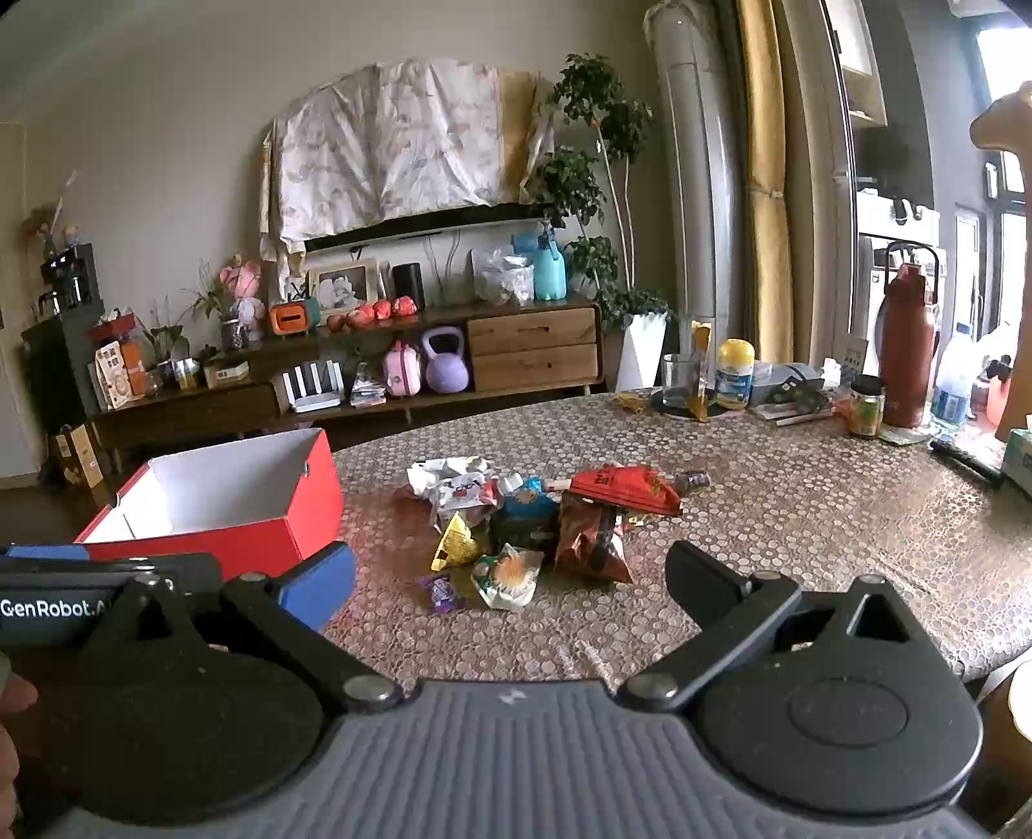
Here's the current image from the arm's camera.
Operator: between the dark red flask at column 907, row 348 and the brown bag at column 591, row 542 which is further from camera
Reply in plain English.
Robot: As for the dark red flask at column 907, row 348 and the brown bag at column 591, row 542, the farther away is the dark red flask.
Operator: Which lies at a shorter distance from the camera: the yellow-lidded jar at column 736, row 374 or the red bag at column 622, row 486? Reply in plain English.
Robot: Out of the yellow-lidded jar at column 736, row 374 and the red bag at column 622, row 486, closest to the camera is the red bag.
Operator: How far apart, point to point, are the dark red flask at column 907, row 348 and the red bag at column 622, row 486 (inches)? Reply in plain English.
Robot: Measured in 3D, the distance from the dark red flask at column 907, row 348 to the red bag at column 622, row 486 is 22.5 in.
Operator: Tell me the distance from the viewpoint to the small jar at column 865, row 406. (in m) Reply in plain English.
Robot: The camera is separated from the small jar at column 865, row 406 by 0.585 m.
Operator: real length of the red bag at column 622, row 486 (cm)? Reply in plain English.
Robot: Physically, the red bag at column 622, row 486 is about 10.5 cm in length.
